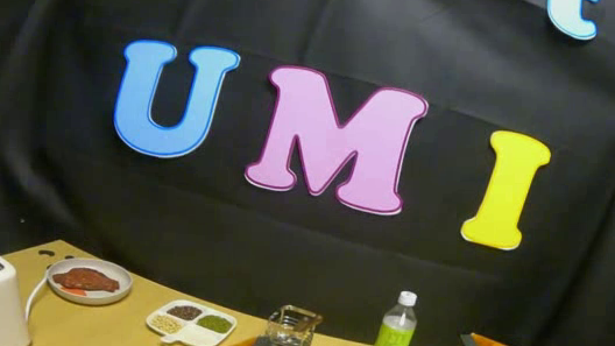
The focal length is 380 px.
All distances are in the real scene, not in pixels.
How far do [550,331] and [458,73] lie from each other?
0.836 metres

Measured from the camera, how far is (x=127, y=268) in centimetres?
94.6

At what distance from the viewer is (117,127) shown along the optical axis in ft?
3.074

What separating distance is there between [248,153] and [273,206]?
0.502 ft

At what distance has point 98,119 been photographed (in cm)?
94.9

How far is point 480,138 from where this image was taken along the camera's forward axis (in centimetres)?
81.7

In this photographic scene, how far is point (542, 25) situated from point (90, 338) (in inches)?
51.20

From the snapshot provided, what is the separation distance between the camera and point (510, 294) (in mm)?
814

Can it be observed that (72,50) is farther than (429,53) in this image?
Yes

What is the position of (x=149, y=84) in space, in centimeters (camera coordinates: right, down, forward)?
(-42.1, -26.4, 92.2)

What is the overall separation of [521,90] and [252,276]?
2.745ft

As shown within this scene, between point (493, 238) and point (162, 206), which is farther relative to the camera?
point (162, 206)

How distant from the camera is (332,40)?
2.817 ft

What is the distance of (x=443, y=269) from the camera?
832 millimetres

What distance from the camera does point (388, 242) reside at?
2.777ft

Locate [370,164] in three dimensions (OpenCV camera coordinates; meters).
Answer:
(0.141, -0.021, 0.847)

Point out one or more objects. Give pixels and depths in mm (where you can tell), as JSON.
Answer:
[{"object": "white divided tray", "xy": [191, 324], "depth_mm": 691}, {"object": "clear glass holder", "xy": [292, 336]}, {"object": "red slab", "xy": [89, 281], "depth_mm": 754}, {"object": "green bottle", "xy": [391, 337], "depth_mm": 598}]

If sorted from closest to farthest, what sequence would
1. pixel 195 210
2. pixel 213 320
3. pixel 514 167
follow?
pixel 213 320 < pixel 514 167 < pixel 195 210
